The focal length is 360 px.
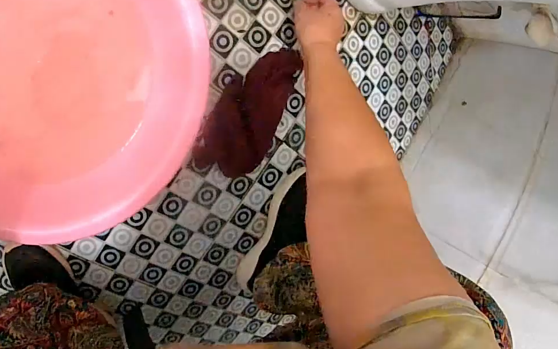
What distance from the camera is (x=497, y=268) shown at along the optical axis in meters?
0.502

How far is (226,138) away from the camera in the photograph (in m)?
0.485

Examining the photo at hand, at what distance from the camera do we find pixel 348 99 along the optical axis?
0.344 m

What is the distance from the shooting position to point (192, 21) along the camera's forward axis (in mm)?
319

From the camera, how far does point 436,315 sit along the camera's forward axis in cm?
17.6

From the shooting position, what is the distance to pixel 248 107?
1.601 ft

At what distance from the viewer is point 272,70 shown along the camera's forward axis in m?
0.489

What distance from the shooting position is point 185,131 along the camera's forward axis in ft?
1.172

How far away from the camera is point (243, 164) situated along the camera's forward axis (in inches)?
20.23
